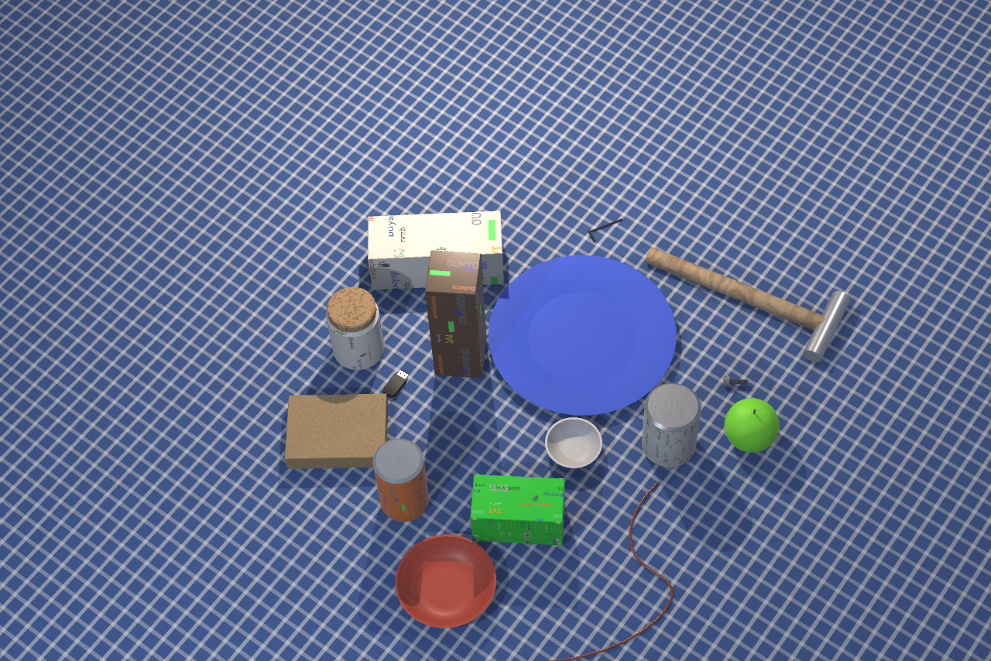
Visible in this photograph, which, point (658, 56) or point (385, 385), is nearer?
point (385, 385)

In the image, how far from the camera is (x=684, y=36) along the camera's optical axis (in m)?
2.842

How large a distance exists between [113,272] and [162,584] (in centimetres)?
51.1

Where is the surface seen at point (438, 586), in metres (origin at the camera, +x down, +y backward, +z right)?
(0.336, -2.358, -0.075)

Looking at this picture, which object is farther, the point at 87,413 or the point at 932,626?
the point at 87,413

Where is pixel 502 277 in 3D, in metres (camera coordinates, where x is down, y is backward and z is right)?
(-0.077, -2.591, 0.011)

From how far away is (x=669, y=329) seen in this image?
100.05 inches

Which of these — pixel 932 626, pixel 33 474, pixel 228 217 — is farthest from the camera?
pixel 228 217

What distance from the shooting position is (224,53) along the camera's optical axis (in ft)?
9.358

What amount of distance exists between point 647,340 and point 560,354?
124mm

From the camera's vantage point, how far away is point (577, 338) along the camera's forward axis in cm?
255.0

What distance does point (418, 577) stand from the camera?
236.4cm

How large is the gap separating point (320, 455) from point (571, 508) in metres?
0.347

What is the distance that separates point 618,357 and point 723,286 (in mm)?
185

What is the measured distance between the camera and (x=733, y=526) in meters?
2.394

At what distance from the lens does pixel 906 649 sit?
7.534 ft

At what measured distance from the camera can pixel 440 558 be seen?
7.796 feet
